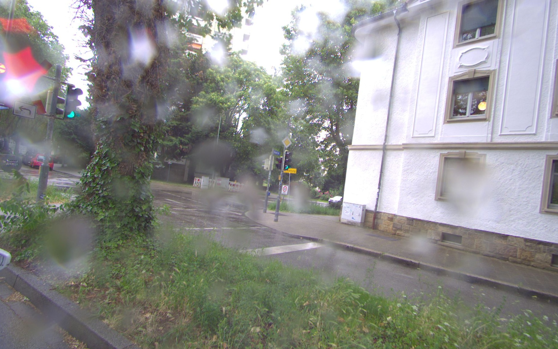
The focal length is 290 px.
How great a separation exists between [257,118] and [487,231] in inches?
1123

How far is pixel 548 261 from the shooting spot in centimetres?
887

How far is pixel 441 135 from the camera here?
37.8 feet

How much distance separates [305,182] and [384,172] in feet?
142

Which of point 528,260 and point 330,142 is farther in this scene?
point 330,142

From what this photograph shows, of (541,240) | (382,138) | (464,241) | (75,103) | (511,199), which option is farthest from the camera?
(382,138)

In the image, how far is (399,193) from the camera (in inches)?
502

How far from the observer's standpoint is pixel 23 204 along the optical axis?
26.0 ft

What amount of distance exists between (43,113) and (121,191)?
4.46 m

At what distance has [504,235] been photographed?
972 cm

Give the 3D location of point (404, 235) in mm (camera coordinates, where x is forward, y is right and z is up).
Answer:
(12139, 5269, -2166)

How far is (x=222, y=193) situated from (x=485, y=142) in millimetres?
25301

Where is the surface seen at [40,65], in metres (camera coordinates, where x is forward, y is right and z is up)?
(6.54, -5.48, 2.58)

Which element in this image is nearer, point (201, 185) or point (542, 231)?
point (542, 231)

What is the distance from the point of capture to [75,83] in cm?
691

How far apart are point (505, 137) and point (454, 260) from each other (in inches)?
189

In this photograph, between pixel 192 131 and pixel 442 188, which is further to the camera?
pixel 192 131

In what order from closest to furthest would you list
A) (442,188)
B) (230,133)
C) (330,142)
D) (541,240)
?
(541,240) → (442,188) → (330,142) → (230,133)

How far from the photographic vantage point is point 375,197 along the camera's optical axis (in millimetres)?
13669

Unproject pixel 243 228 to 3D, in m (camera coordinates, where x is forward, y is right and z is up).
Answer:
(10.01, -1.27, -1.54)

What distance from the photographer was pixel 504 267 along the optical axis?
847cm

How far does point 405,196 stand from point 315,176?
2113 inches

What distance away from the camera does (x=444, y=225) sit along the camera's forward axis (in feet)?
36.2
